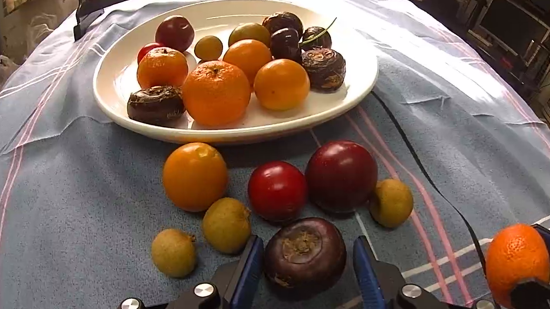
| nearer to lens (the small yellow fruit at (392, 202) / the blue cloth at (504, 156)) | The small yellow fruit |
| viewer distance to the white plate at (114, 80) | 158 mm |
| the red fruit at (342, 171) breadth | 37 mm |
